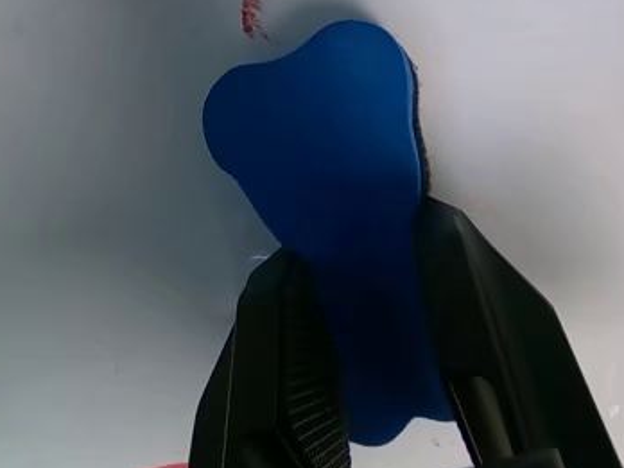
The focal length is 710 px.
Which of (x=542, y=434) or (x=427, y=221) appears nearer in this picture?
(x=542, y=434)

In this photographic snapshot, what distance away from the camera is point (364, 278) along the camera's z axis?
0.131m

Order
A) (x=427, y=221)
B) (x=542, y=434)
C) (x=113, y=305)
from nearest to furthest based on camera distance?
(x=542, y=434) → (x=427, y=221) → (x=113, y=305)

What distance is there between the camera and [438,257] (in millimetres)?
109

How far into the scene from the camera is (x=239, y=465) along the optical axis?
0.303 ft

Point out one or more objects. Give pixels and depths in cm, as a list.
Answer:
- eraser [325, 164]: 12.7 cm

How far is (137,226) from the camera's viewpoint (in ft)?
0.545

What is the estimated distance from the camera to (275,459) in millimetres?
96

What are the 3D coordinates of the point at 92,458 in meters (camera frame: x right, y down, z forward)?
(-0.056, 0.057, 0.185)

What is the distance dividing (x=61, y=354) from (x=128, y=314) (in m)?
0.021

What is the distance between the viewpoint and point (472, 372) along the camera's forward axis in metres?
0.089

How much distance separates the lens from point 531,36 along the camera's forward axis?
0.139 m

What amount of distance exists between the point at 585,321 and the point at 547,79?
54mm

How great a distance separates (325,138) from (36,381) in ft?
0.343

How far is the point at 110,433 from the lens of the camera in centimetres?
18.2

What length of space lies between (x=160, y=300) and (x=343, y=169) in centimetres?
6.6

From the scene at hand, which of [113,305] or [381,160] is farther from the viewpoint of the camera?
[113,305]

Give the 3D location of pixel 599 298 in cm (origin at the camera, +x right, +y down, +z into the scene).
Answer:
(6.3, 1.4, 15.3)
